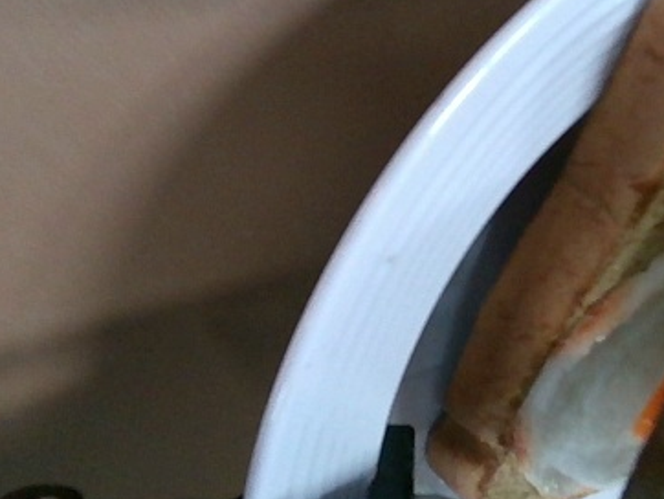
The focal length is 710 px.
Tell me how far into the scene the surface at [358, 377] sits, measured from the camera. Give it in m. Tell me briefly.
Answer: The surface at [358, 377] is at a depth of 0.121 m.
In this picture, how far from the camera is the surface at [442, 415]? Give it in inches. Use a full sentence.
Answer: Seen from the camera, the surface at [442, 415] lies at a depth of 7.1 in.
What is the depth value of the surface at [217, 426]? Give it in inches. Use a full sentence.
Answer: The estimated depth of the surface at [217, 426] from the camera is 6.7 in.
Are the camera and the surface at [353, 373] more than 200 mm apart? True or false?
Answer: false
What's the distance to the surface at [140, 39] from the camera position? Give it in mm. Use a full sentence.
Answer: The surface at [140, 39] appears at a camera distance of 122 mm.
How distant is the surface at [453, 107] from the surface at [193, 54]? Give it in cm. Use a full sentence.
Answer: The actual distance between the surface at [193, 54] and the surface at [453, 107] is close to 4.8 cm.
